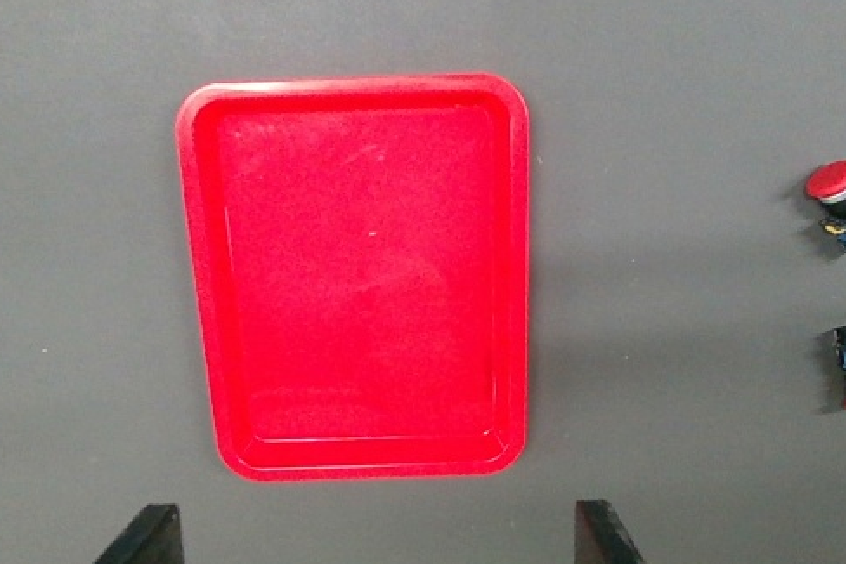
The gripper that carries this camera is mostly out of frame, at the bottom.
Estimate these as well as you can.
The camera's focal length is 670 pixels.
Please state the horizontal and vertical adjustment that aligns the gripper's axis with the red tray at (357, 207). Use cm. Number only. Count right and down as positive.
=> [-4.3, -9.7]
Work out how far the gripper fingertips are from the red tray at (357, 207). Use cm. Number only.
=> 40.3
